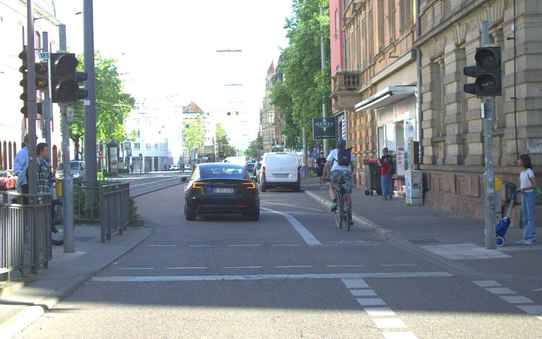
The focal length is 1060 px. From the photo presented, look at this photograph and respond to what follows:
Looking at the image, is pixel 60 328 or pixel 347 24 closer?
pixel 60 328

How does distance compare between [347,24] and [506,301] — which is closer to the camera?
[506,301]

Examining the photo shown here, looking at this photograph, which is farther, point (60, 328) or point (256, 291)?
point (256, 291)

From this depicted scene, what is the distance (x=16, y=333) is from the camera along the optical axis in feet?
28.4

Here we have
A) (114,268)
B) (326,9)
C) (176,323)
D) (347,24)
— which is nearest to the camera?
(176,323)

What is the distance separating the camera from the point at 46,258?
13.1 metres

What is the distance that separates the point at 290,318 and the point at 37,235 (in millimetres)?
4331

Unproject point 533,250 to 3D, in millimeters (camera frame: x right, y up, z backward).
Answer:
(3916, -1201, -15865)

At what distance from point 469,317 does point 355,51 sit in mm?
46145

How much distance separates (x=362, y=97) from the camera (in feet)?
157

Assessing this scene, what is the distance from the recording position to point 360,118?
54.6m

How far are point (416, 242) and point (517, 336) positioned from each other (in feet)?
33.3

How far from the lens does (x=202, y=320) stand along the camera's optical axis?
955 cm

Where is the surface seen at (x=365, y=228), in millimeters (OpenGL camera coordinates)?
(2037, -1253, -22828)

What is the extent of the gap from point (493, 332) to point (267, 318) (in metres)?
2.06

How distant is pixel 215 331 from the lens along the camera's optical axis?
8.94m

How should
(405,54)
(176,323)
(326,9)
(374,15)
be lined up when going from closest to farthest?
(176,323) < (405,54) < (374,15) < (326,9)

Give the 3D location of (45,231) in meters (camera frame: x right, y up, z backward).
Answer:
(-2.78, -0.75, -13.10)

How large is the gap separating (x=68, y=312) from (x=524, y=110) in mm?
12742

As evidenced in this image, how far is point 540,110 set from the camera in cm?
1980

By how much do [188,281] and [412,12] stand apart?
24090 millimetres

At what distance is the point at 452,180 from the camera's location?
2851 cm

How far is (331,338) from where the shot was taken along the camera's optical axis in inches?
338
